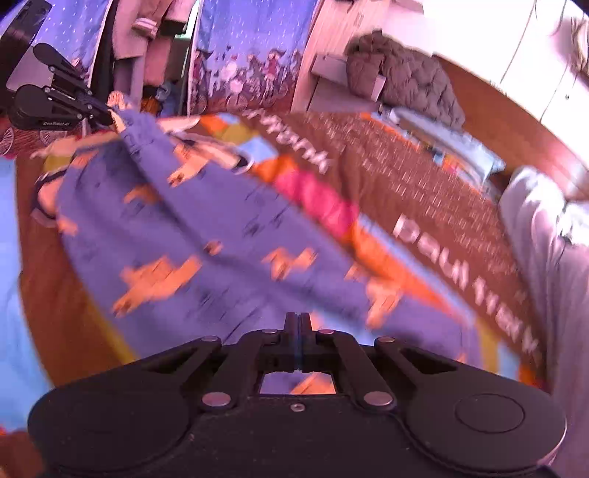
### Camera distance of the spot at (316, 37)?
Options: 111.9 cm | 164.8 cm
111.9 cm

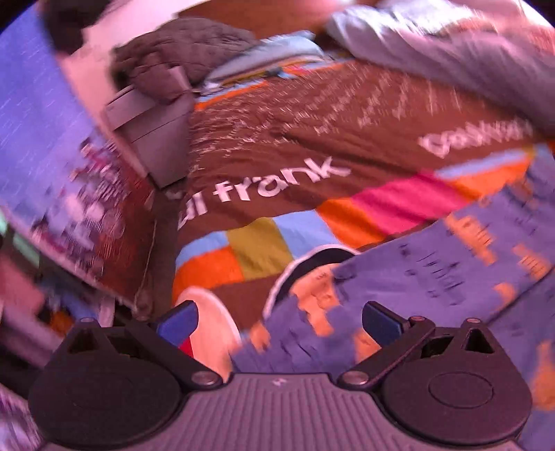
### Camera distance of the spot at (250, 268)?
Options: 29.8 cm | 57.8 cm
29.8 cm

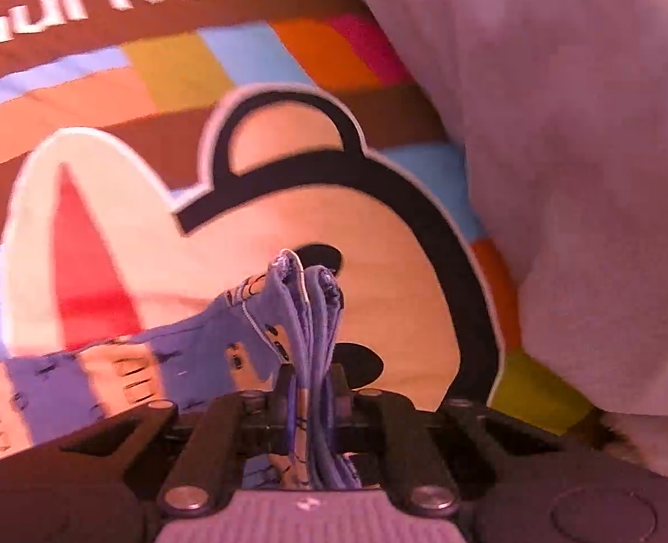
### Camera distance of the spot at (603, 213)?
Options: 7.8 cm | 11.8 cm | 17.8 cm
17.8 cm

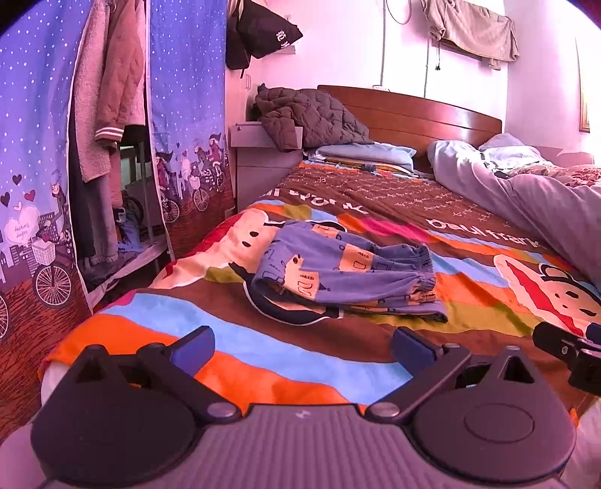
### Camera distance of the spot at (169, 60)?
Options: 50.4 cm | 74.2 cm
74.2 cm

